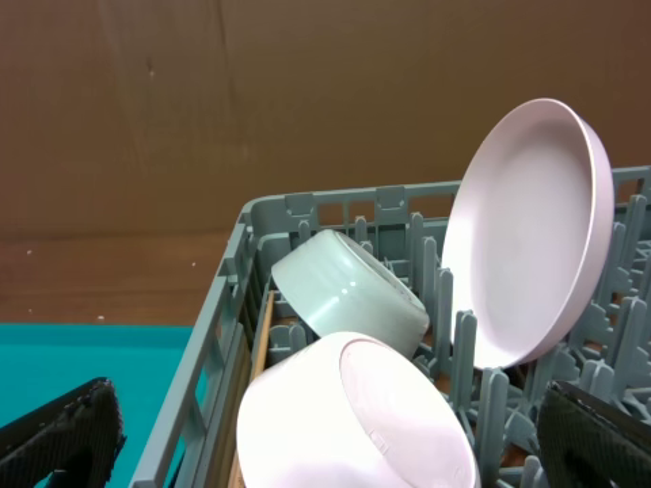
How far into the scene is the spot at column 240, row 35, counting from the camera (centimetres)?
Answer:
52.2 cm
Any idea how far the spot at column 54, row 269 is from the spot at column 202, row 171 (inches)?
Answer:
9.0 in
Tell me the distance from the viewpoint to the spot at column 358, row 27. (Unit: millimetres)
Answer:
510 mm
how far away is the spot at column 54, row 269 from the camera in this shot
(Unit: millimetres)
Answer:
573 mm
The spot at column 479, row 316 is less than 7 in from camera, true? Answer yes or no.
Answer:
no
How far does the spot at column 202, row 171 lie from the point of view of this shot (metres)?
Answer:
0.602 m
